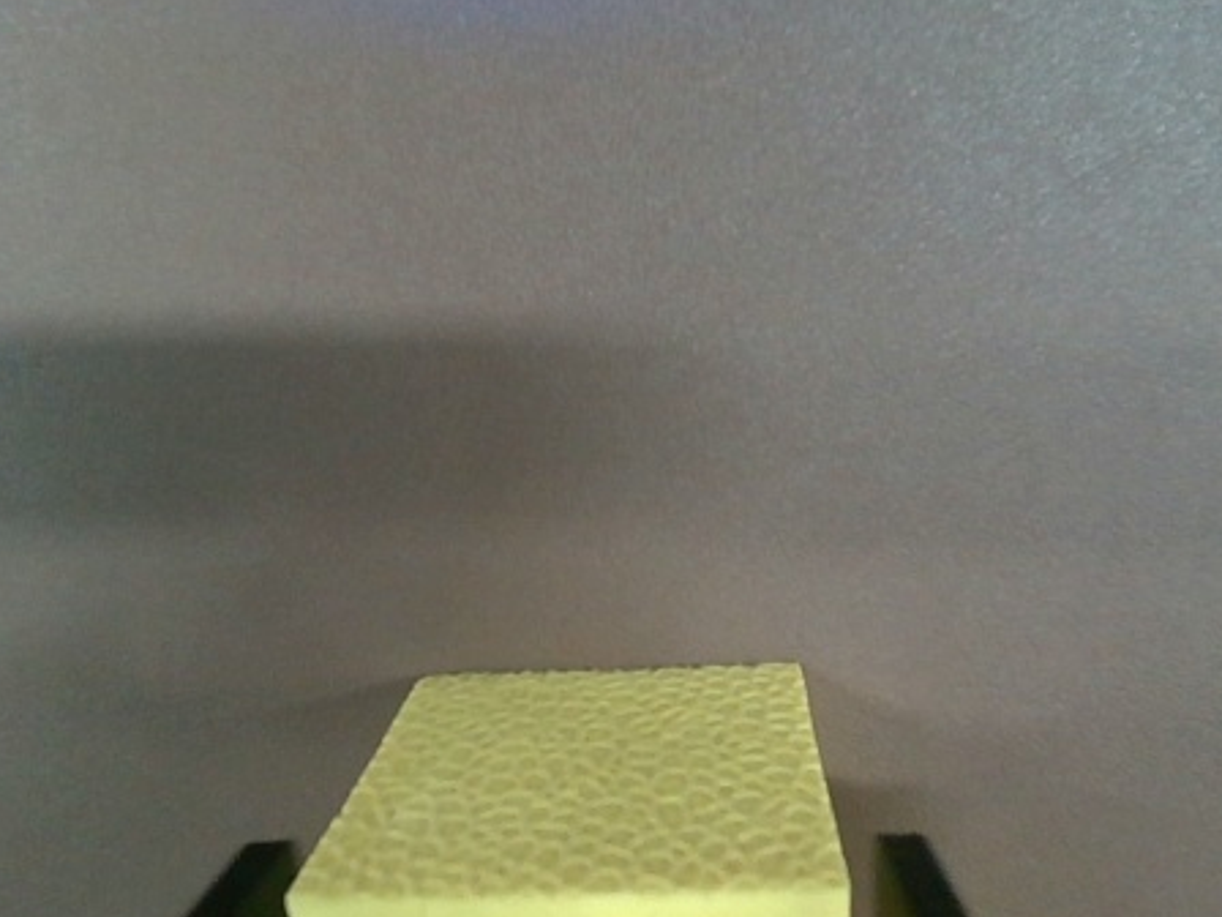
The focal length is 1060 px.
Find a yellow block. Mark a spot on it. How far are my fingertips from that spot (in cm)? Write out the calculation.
Where the fingertips would meet: at (591, 858), depth ≈ 16.4 cm
Yellow block: at (574, 899), depth ≈ 11.0 cm
Forward = object depth − fingertip depth = 11.0 − 16.4 = -5.4 cm
Right of the fingertips ≈ 0.2 cm
Down from the fingertips ≈ -1.5 cm
Distance = √(forward² + right² + down²) = √((-5.4)² + 0.2² + (-1.5)²) = 5.6 cm
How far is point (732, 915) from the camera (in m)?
0.109
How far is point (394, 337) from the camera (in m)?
0.158
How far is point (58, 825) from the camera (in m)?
0.179
